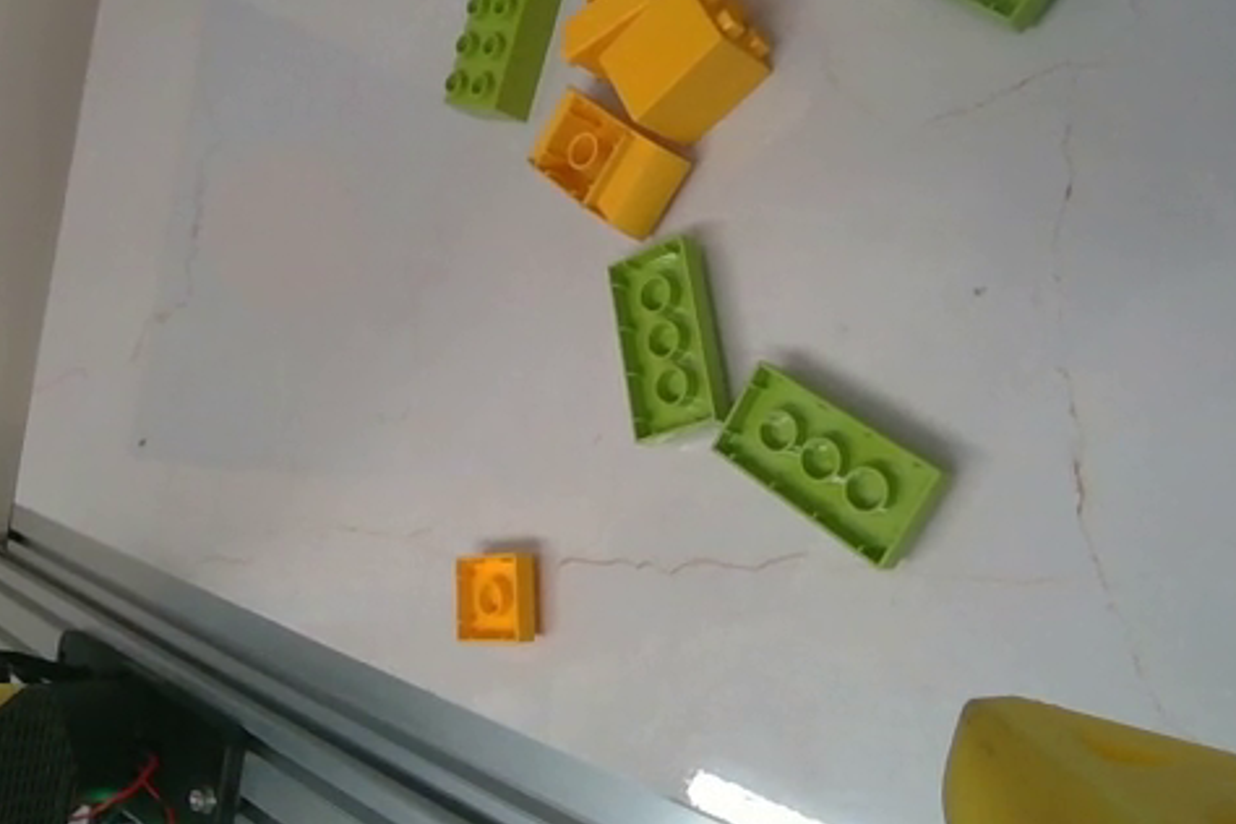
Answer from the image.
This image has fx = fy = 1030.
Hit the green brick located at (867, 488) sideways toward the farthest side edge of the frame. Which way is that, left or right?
left
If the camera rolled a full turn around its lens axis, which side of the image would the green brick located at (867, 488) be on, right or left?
right
